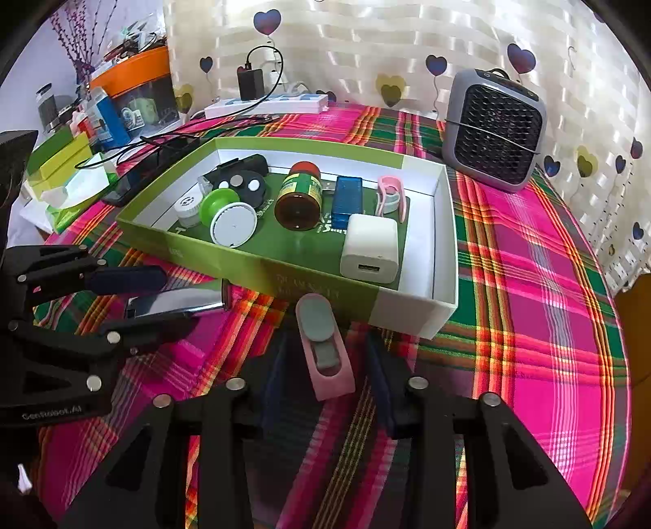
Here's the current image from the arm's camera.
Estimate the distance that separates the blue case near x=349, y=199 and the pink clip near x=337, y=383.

127mm.

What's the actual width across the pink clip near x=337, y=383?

17mm.

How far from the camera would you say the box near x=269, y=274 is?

123mm.

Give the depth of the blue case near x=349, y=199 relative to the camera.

176mm.

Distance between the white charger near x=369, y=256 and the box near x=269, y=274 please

54mm.

